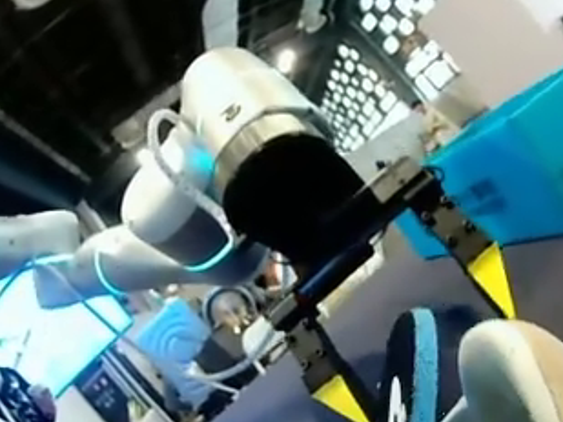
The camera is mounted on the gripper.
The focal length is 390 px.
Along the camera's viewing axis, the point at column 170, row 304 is 3.1 m out.
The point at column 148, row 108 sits 6.5 m from the camera.
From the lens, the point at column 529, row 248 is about 0.4 m away.
